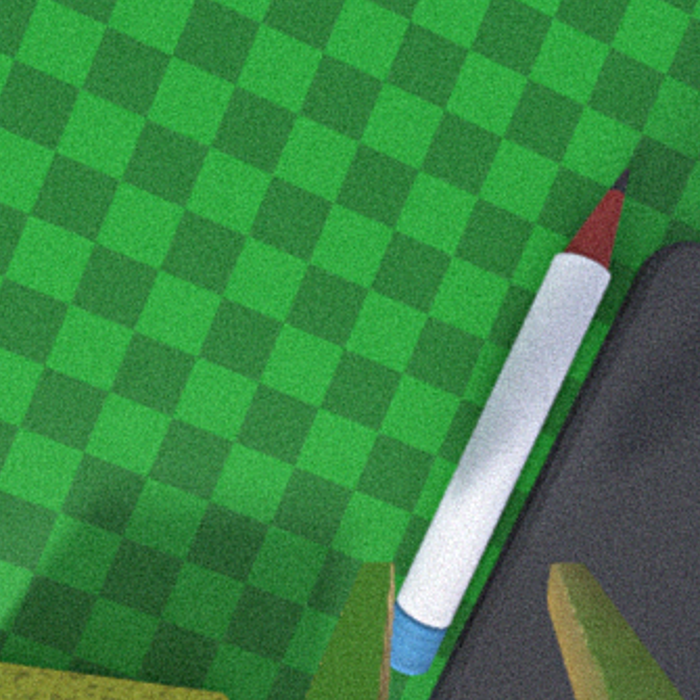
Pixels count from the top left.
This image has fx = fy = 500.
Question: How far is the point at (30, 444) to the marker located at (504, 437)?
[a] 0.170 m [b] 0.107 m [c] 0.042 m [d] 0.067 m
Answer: [b]

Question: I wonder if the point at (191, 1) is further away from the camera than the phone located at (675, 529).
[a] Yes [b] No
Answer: [a]

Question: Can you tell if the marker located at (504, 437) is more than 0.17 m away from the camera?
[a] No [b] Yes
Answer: [a]

